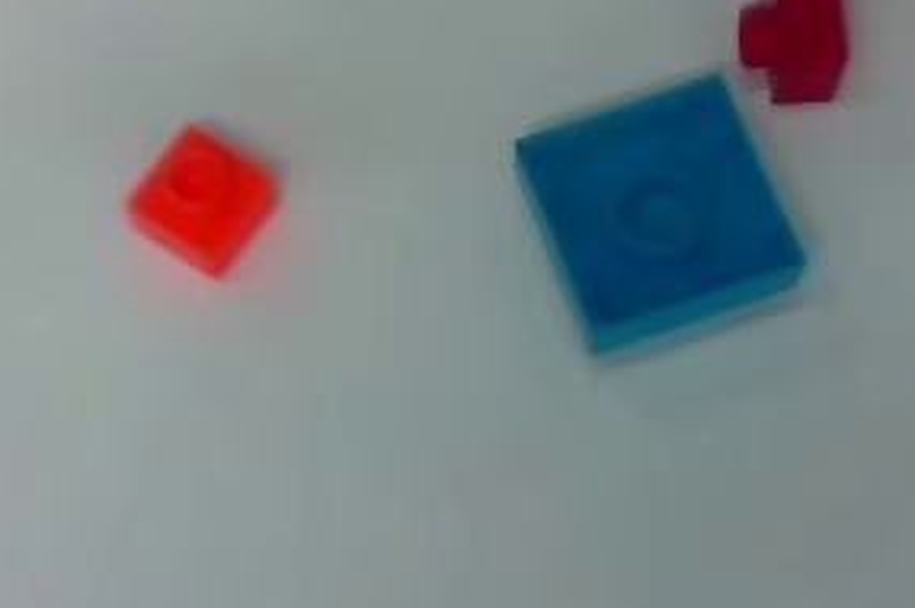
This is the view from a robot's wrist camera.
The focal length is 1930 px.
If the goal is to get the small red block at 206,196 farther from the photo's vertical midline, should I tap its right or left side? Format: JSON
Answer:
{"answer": "right"}
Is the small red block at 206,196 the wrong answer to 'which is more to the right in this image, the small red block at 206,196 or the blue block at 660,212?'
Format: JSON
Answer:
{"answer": "yes"}
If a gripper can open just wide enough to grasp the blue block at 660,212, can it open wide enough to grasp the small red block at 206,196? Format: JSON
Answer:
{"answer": "yes"}
